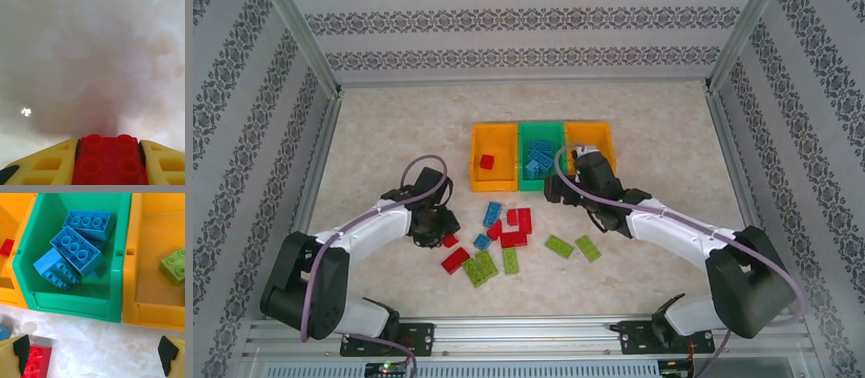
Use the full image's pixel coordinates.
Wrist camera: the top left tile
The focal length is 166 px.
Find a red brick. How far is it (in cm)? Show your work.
Pixel: (109, 165)
Edges: (75, 161), (142, 161)
Span in pixels = 142 - 75 = 67 px
Actual span ≈ 2.9 cm
Distance = focal length × actual span / span in pixels = 166 × 2.9 / 67 = 7.2 cm
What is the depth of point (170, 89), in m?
0.11
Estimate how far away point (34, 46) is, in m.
0.08
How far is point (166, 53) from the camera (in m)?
0.10
